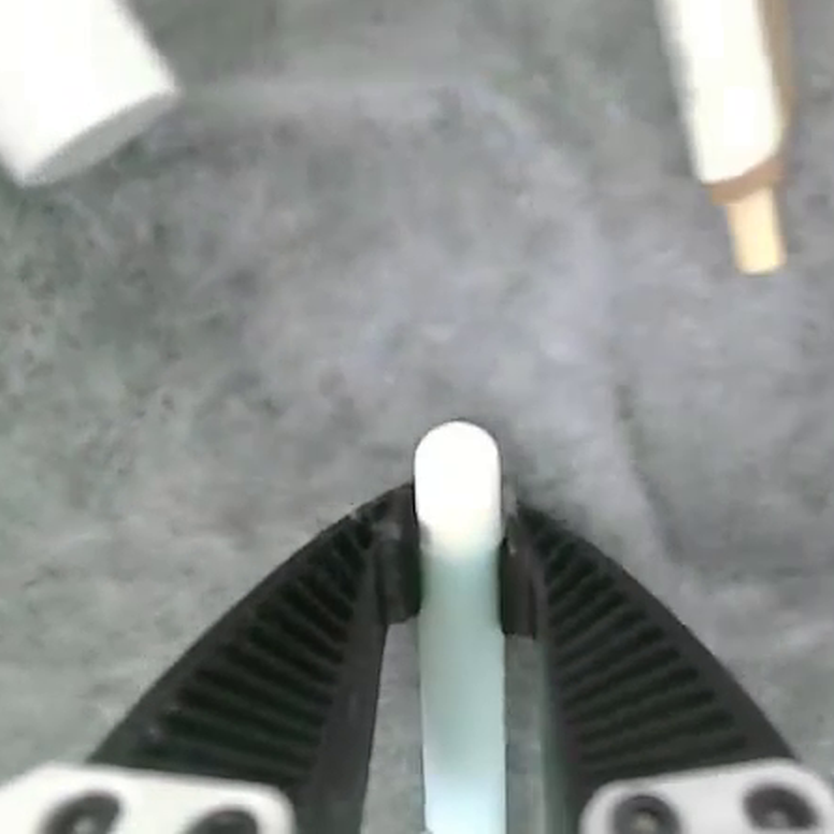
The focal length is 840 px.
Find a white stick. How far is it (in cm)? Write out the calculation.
Pixel: (459, 505)
Endpoints: (419, 629), (499, 627)
Size in the image = sqrt((499 - 419)^2 + (629 - 627)^2) = 80 px
Actual size ≈ 1.1 cm
Depth = focal length * actual size / size in the image = 840 * 1.1 / 80 = 11.6 cm
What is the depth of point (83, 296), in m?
0.108
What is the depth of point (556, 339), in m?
0.112
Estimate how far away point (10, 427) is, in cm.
11.3
